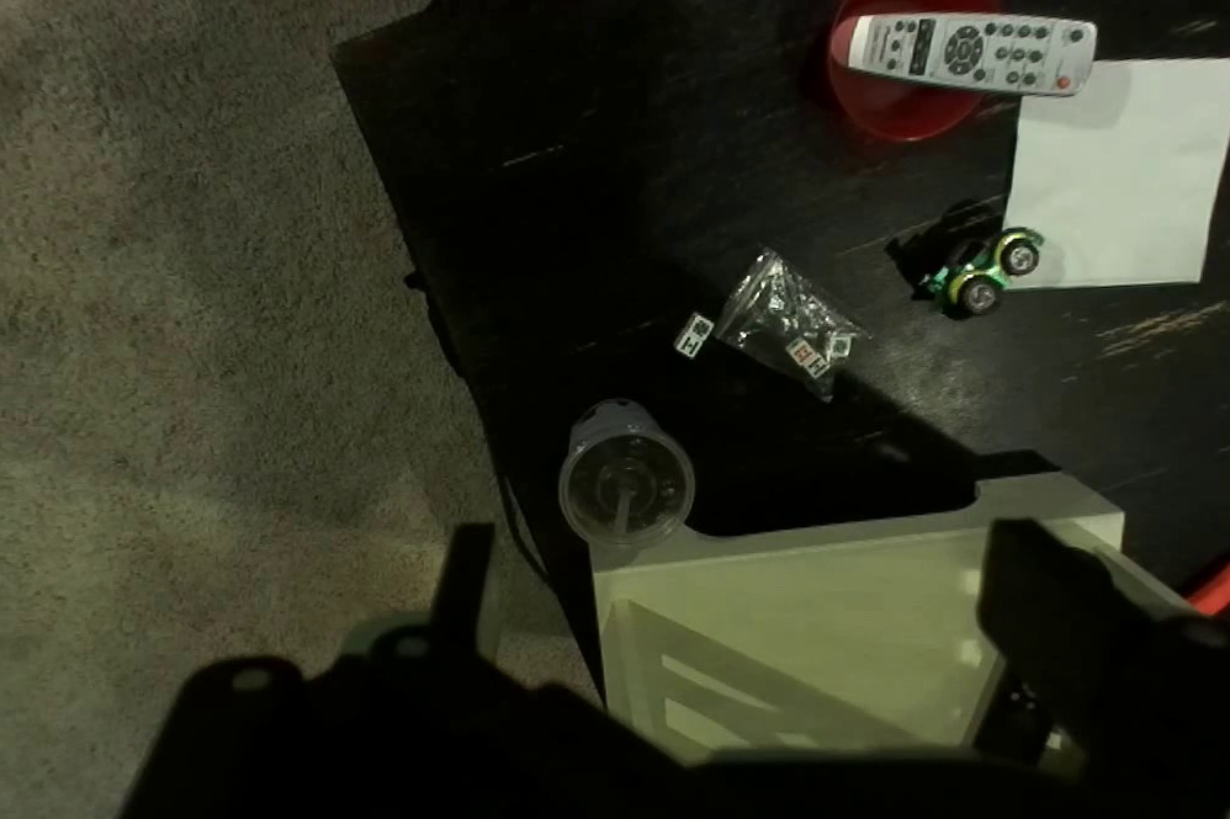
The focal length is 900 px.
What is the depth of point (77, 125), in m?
1.044
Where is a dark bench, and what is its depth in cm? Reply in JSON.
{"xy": [570, 186], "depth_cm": 68.5}
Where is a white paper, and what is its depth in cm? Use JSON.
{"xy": [1128, 171], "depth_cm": 69.9}
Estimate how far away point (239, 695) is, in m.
0.104
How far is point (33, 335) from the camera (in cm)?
113.1
